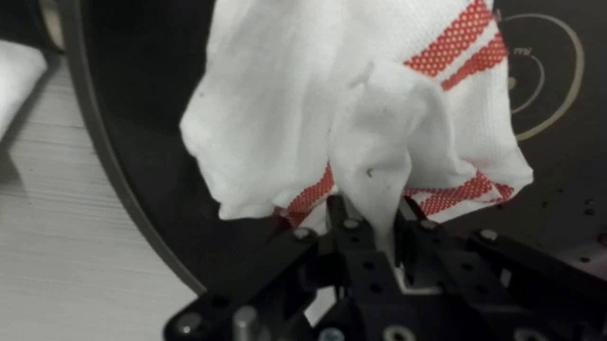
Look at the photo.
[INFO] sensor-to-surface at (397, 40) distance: 5 in
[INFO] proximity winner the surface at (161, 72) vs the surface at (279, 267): the surface at (279, 267)
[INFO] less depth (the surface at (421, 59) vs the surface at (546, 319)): the surface at (546, 319)
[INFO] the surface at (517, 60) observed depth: 6 in
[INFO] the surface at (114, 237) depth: 9 in
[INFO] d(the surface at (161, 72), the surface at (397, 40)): 4 in
